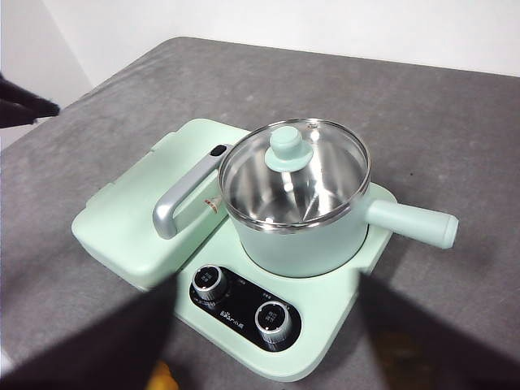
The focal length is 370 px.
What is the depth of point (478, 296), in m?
0.399
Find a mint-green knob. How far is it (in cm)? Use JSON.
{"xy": [289, 153], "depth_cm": 35.2}
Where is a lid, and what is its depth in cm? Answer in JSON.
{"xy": [293, 176], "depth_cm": 35.7}
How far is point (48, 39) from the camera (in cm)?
139.6
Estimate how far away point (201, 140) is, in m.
0.537
